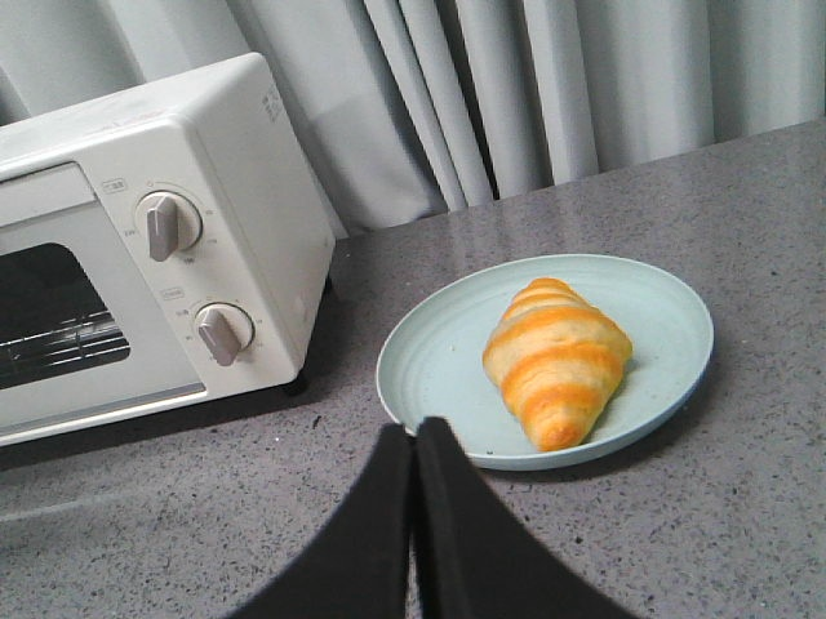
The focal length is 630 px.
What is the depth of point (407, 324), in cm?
44.6
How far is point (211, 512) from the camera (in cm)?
37.2
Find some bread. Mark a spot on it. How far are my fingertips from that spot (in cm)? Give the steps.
Where the fingertips would meet: at (421, 467), depth ≈ 11.7 cm
Bread: at (555, 363), depth ≈ 33.5 cm
Forward = object depth - fingertip depth = 33.5 - 11.7 = 21.8 cm
Right of the fingertips ≈ 7.2 cm
Down from the fingertips ≈ 0.4 cm
Straight-line distance = √(forward² + right² + down²) = √(21.8² + 7.2² + 0.4²) = 23.0 cm
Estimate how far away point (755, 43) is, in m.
0.59
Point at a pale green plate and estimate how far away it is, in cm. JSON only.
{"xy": [433, 374], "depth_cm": 42.1}
